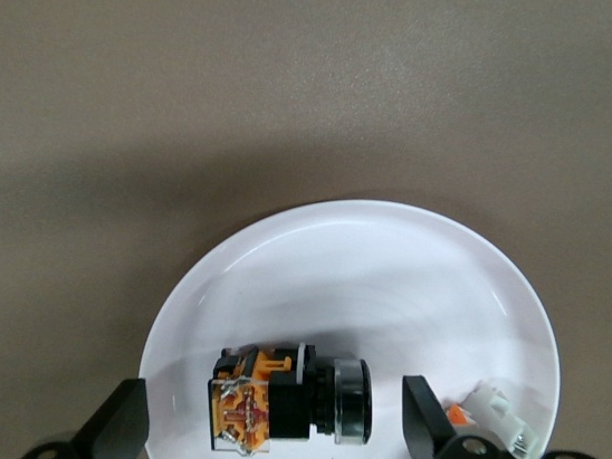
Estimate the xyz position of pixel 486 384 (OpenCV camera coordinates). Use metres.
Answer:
(0.086, 0.074, 0.206)

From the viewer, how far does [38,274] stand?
190 millimetres

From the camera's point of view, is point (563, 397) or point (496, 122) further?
point (563, 397)

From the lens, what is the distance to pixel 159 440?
195 millimetres

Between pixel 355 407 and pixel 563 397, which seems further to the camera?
pixel 563 397

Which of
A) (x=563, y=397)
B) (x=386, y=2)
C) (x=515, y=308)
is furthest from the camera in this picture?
(x=563, y=397)

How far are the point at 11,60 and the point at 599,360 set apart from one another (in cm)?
29.7

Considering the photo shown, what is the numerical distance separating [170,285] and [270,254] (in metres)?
0.049

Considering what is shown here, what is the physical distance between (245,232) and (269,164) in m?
0.032

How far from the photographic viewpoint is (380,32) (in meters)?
0.175

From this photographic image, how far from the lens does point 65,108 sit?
0.175 m

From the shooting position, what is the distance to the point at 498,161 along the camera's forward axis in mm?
189

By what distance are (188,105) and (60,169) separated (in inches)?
2.39

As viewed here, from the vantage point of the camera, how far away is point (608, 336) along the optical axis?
21.0 cm

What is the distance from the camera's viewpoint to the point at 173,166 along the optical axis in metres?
0.183

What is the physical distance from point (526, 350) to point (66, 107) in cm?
22.7

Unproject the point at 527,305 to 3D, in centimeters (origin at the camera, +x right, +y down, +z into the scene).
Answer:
(9.6, 3.3, 18.8)

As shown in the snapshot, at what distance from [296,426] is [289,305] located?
1.97 inches

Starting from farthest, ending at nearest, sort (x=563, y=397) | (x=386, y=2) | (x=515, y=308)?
(x=563, y=397) → (x=515, y=308) → (x=386, y=2)

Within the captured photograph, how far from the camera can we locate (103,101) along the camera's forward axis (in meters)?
0.175

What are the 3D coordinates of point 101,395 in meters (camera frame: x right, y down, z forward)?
(-0.098, 0.080, 0.205)

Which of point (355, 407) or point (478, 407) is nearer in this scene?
point (355, 407)

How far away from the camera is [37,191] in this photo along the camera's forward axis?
0.597ft
